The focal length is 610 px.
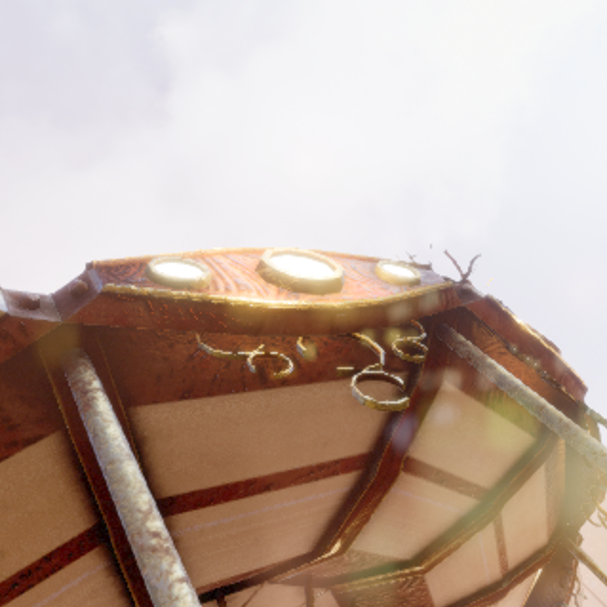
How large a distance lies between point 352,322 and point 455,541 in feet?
8.65

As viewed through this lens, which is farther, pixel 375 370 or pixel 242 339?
pixel 242 339

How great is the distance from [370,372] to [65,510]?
4.80ft

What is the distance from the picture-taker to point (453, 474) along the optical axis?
4.12 meters

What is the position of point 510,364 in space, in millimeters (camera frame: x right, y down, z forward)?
(1483, 440, 4117)

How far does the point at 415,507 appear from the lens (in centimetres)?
408

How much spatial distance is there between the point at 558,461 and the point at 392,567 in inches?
71.3

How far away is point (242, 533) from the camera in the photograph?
3403mm

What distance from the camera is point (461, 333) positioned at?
3.69 m

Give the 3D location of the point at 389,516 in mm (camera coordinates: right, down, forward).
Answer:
(593, 1464, 4007)

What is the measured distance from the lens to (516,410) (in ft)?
14.0

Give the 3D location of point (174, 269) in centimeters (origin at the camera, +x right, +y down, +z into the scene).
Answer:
(-50, -12, 266)

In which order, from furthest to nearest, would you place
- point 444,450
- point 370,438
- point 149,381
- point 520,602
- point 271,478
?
1. point 520,602
2. point 444,450
3. point 370,438
4. point 271,478
5. point 149,381

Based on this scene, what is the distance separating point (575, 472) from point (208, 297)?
4.29 m

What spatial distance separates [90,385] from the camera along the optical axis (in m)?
2.37

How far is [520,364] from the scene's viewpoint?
13.8 feet

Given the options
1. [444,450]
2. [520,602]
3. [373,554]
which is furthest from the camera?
[520,602]

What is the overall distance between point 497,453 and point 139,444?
2654 millimetres

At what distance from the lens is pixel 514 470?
449cm

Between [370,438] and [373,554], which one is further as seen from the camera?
[373,554]

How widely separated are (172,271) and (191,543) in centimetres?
151

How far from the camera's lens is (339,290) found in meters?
2.87
